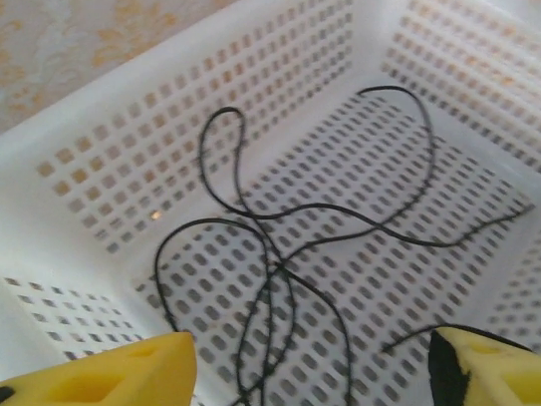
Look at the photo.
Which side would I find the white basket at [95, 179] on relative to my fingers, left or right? left
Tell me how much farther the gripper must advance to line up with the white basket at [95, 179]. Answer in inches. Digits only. 4.8
